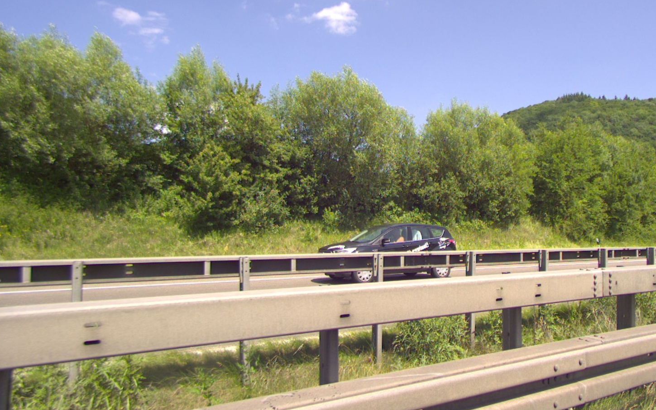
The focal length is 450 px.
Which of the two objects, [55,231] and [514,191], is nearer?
[55,231]

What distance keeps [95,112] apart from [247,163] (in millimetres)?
8038

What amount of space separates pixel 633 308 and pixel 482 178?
28599 mm

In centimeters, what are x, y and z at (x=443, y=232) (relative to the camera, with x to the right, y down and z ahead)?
(363, 83, 1366)

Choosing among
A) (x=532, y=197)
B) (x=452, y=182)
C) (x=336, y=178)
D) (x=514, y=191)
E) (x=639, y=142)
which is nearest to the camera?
(x=336, y=178)

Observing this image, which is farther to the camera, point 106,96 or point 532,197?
point 532,197

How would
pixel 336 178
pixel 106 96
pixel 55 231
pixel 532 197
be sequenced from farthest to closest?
pixel 532 197, pixel 336 178, pixel 106 96, pixel 55 231

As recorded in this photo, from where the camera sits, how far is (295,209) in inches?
1084

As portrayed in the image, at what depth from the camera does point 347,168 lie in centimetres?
2883

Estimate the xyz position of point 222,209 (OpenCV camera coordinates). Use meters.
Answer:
(-5.48, 0.24, 23.92)

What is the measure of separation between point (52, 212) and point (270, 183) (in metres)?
10.2

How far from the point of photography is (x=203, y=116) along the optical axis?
24754 mm

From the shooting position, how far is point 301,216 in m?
27.0

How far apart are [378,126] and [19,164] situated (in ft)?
60.9

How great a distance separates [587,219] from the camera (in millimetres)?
37115

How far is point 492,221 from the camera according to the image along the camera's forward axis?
113 feet

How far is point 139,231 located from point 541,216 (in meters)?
31.7

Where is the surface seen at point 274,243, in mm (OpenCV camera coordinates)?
(-2820, 1975, 24156)

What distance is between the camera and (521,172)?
120 feet

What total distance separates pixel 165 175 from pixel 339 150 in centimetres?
1054

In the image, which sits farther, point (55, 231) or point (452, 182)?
point (452, 182)

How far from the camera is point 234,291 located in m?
10.0

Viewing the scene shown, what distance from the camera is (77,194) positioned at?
23.3 m
